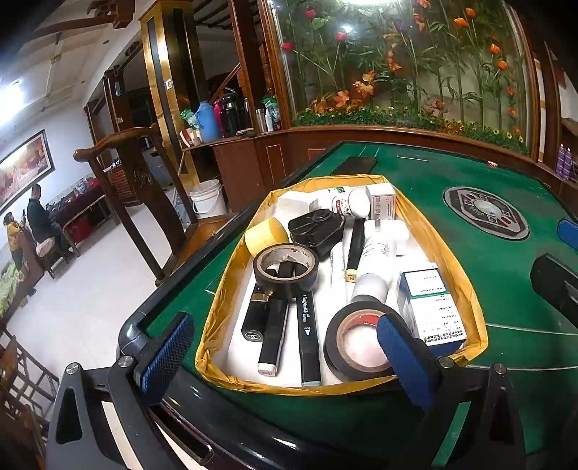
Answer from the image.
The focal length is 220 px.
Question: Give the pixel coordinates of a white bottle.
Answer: <375, 260>

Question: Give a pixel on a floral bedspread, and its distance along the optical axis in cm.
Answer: The camera can't see the floral bedspread from here.

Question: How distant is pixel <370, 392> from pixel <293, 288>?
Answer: Around 10.2 centimeters, point to point.

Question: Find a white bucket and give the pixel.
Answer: <207, 197>

